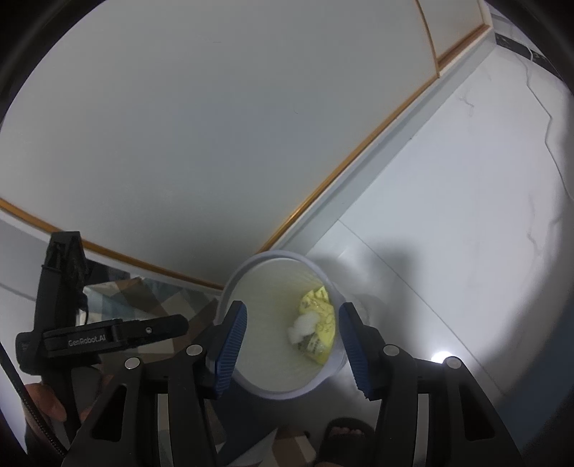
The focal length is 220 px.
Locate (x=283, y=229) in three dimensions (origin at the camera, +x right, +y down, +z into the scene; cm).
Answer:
(-2.0, -4.0, 44.0)

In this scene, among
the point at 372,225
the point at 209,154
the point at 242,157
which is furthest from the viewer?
the point at 372,225

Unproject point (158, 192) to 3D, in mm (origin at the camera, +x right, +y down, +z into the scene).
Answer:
(-188, -79, 258)

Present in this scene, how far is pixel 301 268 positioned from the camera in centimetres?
34.1

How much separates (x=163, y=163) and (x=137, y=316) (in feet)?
0.822

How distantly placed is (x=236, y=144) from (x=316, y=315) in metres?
0.326

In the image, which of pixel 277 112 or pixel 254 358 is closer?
pixel 277 112

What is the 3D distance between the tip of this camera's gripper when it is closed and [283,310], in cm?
30.9

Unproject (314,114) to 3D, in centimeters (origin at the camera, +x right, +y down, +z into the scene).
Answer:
(3.3, -21.5, 30.8)

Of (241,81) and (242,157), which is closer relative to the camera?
(241,81)

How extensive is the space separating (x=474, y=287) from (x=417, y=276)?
12.5 centimetres

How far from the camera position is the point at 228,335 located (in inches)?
3.67

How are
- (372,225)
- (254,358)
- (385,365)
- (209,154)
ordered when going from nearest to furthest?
(385,365) → (209,154) → (254,358) → (372,225)

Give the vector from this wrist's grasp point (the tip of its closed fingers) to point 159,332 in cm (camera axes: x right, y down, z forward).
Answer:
(-10.7, 2.9, 1.4)

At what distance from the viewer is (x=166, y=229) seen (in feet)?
0.994

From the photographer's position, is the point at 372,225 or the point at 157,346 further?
the point at 372,225

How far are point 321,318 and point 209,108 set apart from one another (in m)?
0.390

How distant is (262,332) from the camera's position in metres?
0.378

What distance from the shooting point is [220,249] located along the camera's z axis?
0.392m

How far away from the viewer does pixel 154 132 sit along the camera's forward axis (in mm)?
203

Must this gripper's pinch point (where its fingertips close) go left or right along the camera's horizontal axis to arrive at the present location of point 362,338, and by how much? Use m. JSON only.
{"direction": "right", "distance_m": 0.030}

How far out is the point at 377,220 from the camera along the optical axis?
1.537ft

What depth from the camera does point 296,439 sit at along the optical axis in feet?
1.060

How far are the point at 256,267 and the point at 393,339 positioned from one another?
298 millimetres

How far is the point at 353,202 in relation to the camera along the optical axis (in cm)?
51.3

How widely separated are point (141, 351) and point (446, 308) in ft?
1.748

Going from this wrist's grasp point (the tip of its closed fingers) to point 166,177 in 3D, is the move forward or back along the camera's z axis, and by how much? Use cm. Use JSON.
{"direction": "forward", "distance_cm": 12.4}
